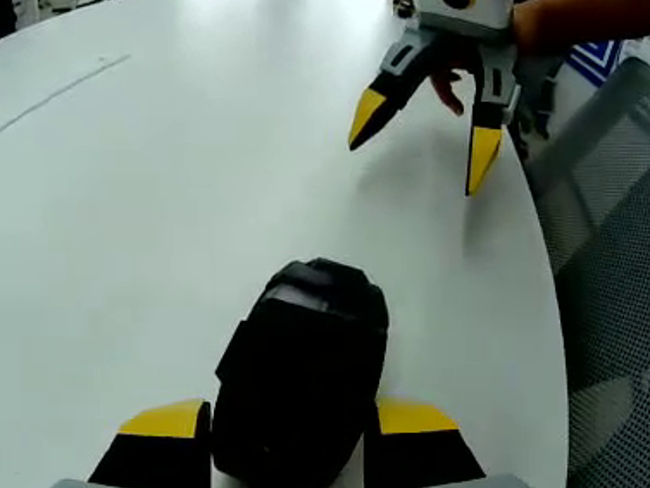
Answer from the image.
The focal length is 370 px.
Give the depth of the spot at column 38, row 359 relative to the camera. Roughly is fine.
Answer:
0.15 metres.
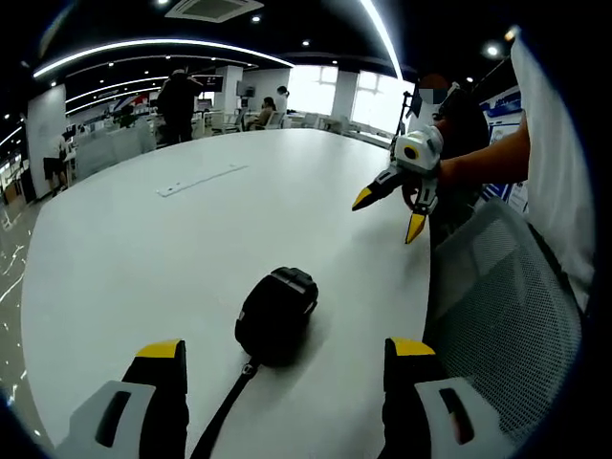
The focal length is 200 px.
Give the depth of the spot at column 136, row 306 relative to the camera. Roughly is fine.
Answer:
0.19 metres.
